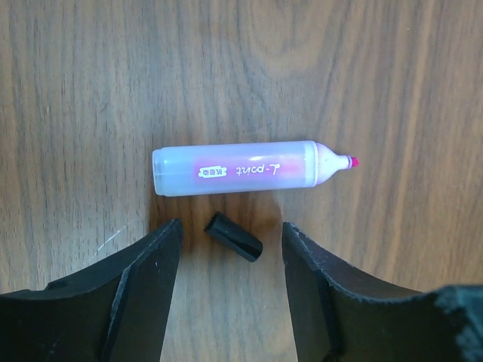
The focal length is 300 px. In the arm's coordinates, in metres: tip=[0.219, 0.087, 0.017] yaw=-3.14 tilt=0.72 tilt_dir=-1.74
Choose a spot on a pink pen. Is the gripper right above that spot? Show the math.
Pink pen: pixel (215, 169)
Going straight down, the gripper lands at: (229, 230)
Offset right in the picture ≈ -0.007 m
Offset up in the picture ≈ 0.032 m
Picture right, in the arm's axes = (cos(yaw), sin(yaw)) = (cos(-3.14), sin(-3.14)) = (-1.000, -0.002)
Picture up, in the arm's axes = (-sin(yaw), cos(yaw)) = (0.002, -1.000)
Move = offset right * picture right + offset up * picture up = -0.007 * (-1.000, -0.002) + 0.032 * (0.002, -1.000) = (0.007, -0.032) m
Target = tip + move = (0.219, 0.087) + (0.007, -0.032) = (0.226, 0.055) m
Distance to move = sqrt(0.007^2 + (-0.032)^2) = 0.033 m
Lined up (within 0.02 m)? 0.033 >= 0.02, so no
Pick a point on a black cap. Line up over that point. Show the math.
Black cap: pixel (229, 233)
Going straight down, the gripper lands at: (229, 230)
Offset right in the picture ≈ 0.000 m
Offset up in the picture ≈ -0.001 m
Picture right, in the arm's axes = (cos(yaw), sin(yaw)) = (cos(-3.14), sin(-3.14)) = (-1.000, -0.002)
Picture up, in the arm's axes = (-sin(yaw), cos(yaw)) = (0.002, -1.000)
Move = offset right * picture right + offset up * picture up = 0.000 * (-1.000, -0.002) + (-0.001) * (0.002, -1.000) = (0.000, 0.001) m
Target = tip + move = (0.219, 0.087) + (0.000, 0.001) = (0.219, 0.088) m
Distance to move = sqrt(0.000^2 + 0.001^2) = 0.001 m
Lined up already (within 0.02 m)? 0.001 < 0.02, so yes
